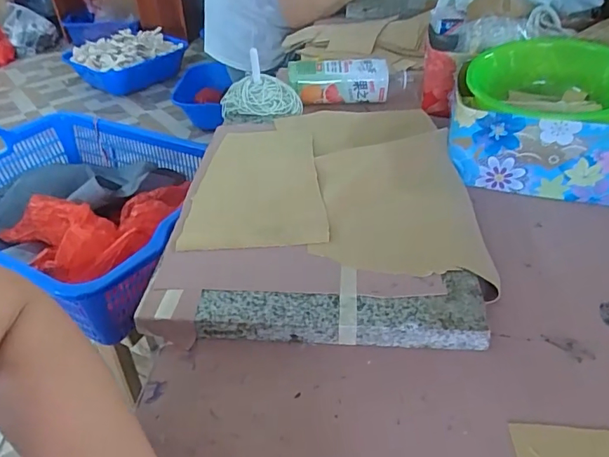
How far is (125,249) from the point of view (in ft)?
2.162

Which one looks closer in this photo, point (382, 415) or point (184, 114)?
point (382, 415)

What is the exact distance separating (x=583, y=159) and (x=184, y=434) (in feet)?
1.607

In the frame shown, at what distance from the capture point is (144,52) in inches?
102.31

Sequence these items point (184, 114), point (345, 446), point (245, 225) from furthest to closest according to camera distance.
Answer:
point (184, 114) → point (245, 225) → point (345, 446)

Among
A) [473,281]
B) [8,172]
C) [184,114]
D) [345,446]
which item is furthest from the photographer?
[184,114]

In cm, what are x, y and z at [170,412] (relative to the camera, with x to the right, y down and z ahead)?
(-10.3, 14.1, 37.0)

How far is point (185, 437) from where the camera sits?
1.163 feet

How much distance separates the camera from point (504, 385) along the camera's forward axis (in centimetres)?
38.1

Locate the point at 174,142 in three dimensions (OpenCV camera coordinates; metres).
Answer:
(-0.245, -0.162, 0.911)

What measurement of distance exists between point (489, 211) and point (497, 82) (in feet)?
0.728

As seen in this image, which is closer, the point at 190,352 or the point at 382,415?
the point at 382,415

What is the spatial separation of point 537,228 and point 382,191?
176mm

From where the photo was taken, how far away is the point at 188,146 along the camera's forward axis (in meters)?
0.893

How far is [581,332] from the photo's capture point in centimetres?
41.8

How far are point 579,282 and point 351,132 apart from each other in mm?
314

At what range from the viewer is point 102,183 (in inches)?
34.51

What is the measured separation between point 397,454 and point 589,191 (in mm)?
387

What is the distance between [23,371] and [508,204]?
0.507 metres

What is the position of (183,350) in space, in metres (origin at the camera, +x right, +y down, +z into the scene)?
(-0.105, 0.105, 0.419)

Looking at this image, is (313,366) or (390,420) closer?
(390,420)

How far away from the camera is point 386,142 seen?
59.7cm

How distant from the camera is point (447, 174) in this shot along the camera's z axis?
54.5 centimetres
